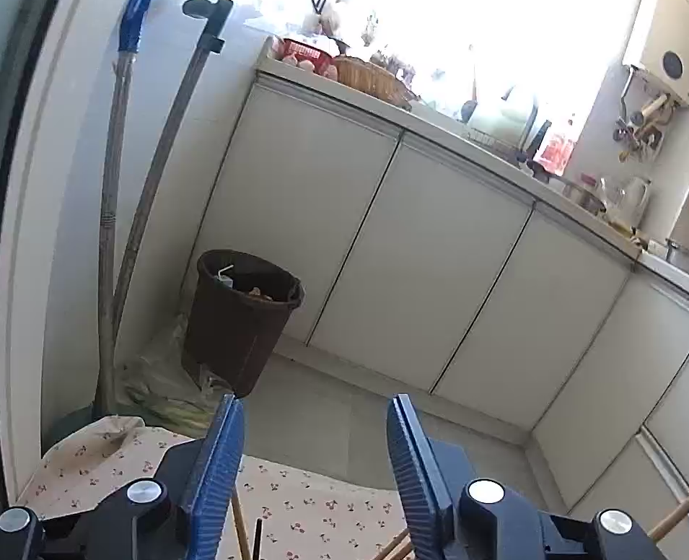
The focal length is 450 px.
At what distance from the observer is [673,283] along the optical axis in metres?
0.946

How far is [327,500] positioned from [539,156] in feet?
5.134

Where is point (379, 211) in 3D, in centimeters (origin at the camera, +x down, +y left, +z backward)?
(-17.6, -9.0, -114.1)

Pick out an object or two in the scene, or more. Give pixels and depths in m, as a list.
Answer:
- cherry-print cloth [319, 521]: 0.488 m

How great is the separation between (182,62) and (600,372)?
1.295m

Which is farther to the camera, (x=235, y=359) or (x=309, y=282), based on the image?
(x=309, y=282)

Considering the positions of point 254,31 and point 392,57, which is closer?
point 254,31

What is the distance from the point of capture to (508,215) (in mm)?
1128

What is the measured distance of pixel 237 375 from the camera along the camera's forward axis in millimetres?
1003

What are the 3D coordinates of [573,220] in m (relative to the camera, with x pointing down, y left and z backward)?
(-0.170, -0.642, -1.121)

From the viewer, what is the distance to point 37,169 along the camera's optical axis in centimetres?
24.0

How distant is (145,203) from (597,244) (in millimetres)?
1163

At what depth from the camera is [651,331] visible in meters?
0.989

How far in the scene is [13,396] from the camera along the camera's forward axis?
0.291 meters

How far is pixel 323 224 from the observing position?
1157 mm

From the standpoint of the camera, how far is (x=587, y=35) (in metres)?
1.479

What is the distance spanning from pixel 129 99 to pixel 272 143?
59.0 centimetres

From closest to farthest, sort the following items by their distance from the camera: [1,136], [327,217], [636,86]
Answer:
[1,136]
[327,217]
[636,86]
